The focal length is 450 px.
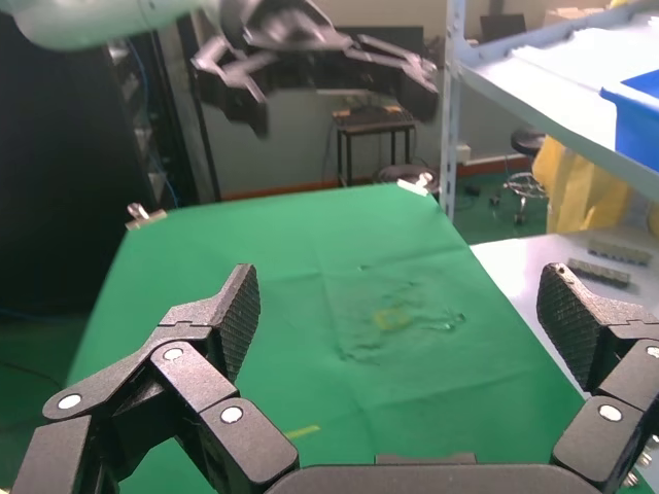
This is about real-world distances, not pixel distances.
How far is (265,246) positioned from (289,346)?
0.255 metres

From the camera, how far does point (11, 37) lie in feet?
5.262

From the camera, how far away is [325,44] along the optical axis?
1.060 ft

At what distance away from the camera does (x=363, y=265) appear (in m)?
0.751

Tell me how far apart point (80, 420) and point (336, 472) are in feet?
0.170

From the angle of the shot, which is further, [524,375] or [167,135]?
[167,135]

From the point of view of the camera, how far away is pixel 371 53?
32.4 centimetres

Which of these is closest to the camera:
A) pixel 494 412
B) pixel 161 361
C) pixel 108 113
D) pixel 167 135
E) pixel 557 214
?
pixel 161 361

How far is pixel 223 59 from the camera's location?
31.0 cm

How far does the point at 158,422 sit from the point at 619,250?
1.001 m

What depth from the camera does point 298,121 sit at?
2.582 m

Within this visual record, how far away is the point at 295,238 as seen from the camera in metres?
0.836

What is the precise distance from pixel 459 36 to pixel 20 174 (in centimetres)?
179.9

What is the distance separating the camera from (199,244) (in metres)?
0.847

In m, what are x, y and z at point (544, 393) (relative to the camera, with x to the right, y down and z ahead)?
(0.253, 0.174, 0.504)

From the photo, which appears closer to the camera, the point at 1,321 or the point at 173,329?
the point at 173,329

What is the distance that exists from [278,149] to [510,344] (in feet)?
7.420

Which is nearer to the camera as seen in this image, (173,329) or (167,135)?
(173,329)

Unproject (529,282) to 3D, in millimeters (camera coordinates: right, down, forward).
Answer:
(384, 68, 826)

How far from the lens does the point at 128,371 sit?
10.2 centimetres

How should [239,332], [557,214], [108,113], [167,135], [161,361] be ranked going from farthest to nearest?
1. [167,135]
2. [108,113]
3. [557,214]
4. [239,332]
5. [161,361]

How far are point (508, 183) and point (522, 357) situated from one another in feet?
7.755

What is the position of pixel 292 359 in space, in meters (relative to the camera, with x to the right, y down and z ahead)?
(-0.046, 0.148, 0.594)
